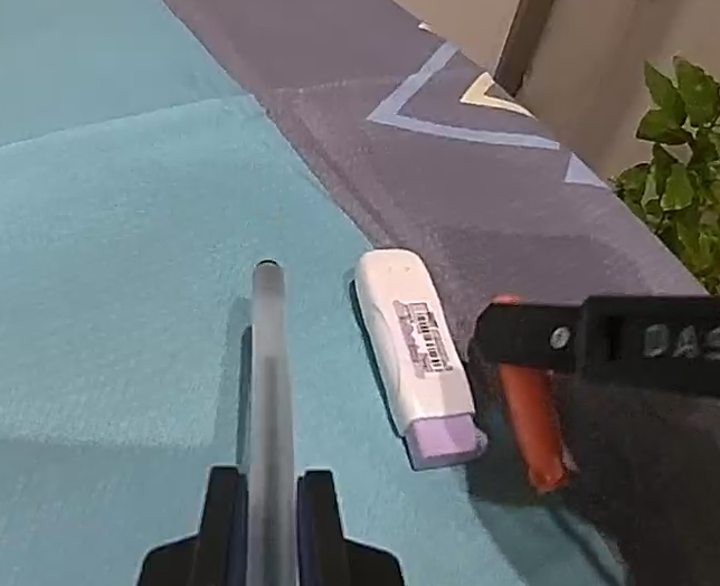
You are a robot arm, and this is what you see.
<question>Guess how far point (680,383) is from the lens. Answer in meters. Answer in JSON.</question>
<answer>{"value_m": 0.117}</answer>
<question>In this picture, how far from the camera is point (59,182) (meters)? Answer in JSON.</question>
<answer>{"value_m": 0.253}</answer>
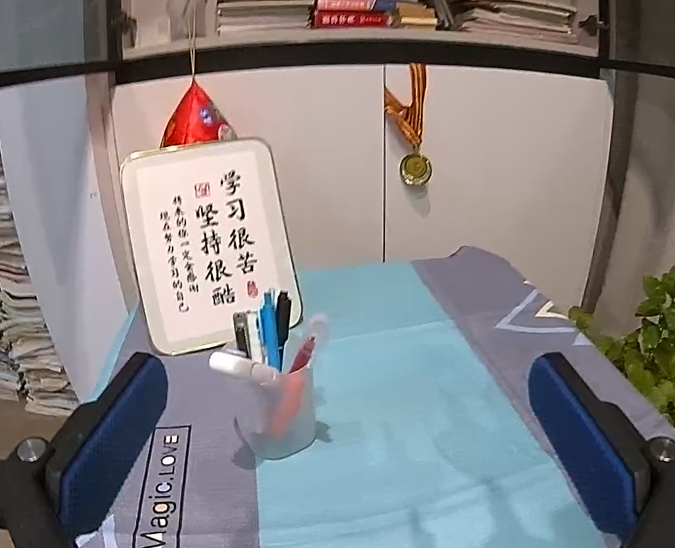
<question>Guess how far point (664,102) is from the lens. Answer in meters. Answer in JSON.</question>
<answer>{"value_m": 0.692}</answer>
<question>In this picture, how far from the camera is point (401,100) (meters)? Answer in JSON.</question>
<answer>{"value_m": 0.753}</answer>
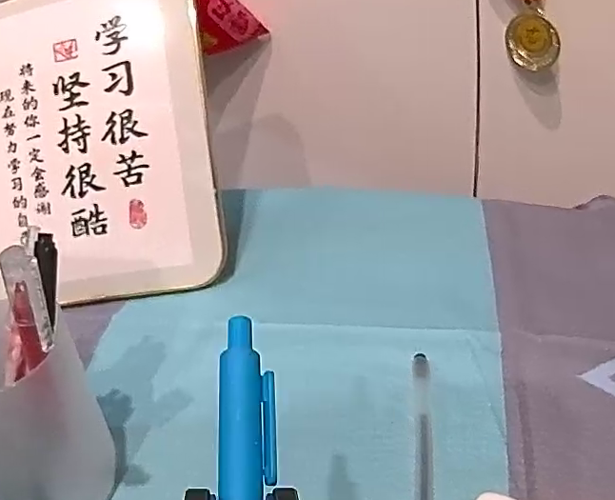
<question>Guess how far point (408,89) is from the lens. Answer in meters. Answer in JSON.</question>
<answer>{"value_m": 0.642}</answer>
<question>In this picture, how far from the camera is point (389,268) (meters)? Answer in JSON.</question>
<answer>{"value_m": 0.413}</answer>
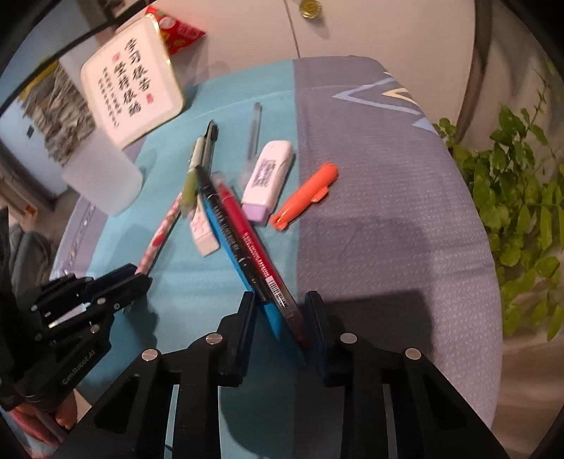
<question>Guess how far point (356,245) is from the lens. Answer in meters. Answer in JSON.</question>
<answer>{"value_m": 0.135}</answer>
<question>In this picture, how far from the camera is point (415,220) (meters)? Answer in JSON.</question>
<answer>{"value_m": 0.133}</answer>
